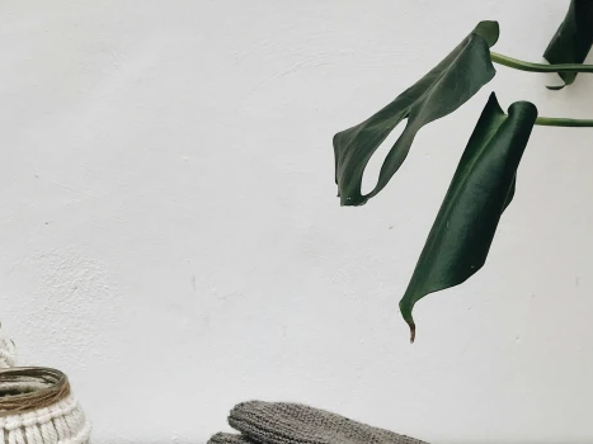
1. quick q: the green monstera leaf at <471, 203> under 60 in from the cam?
Yes.
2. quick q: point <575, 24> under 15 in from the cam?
No.
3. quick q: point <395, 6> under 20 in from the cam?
No.
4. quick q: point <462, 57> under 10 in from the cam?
No.
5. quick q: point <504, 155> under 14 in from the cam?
No.
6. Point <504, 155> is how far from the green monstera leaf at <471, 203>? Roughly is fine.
Roughly 3 cm.
